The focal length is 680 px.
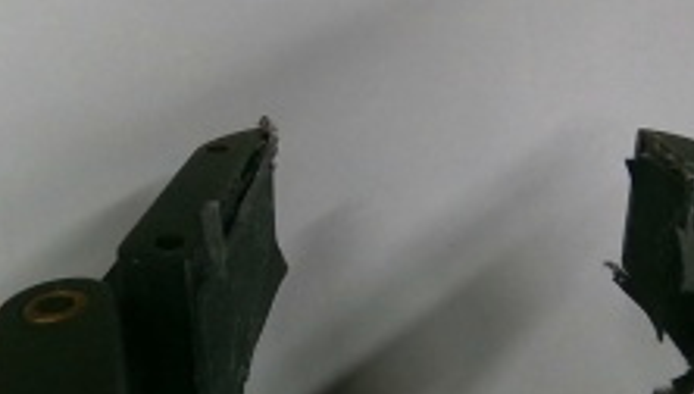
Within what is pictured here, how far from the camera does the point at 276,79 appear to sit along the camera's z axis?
0.134 metres

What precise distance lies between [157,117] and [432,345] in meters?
0.065

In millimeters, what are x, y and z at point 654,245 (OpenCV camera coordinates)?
(42, 7, 91)

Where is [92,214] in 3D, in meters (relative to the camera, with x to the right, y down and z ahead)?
(-0.043, 0.003, 0.120)

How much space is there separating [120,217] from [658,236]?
0.087 meters

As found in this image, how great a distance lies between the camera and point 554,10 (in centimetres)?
14.9

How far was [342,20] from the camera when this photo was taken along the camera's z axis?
5.55 inches

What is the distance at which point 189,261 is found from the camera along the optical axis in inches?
2.66

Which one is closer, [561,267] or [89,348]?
[89,348]

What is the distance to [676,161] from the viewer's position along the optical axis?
0.282 ft

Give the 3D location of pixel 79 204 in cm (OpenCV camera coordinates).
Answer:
(-4.6, 0.1, 12.1)

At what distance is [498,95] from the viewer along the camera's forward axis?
0.140 m

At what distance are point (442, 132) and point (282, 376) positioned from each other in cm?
5.5

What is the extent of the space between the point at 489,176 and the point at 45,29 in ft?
0.295

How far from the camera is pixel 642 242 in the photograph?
0.094 metres

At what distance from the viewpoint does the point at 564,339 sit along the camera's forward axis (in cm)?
12.4

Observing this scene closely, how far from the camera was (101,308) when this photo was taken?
6.7 cm

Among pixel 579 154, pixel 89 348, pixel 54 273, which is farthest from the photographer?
pixel 579 154

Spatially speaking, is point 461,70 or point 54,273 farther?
point 461,70

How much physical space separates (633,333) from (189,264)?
0.303 ft

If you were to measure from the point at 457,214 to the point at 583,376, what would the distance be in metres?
0.037

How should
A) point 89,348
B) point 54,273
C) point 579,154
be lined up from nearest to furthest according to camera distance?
point 89,348 → point 54,273 → point 579,154
